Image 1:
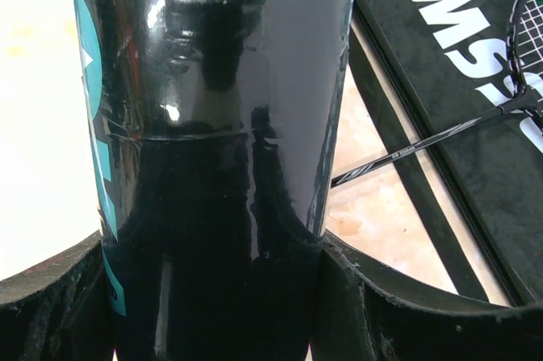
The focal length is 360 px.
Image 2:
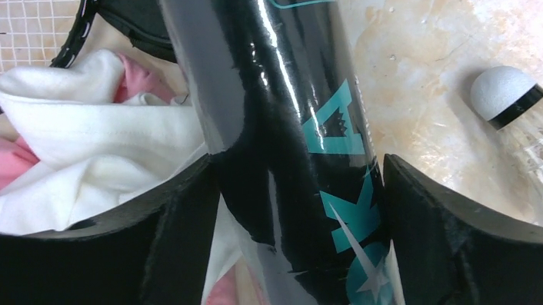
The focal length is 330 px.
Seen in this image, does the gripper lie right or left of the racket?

right

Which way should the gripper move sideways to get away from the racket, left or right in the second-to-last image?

left

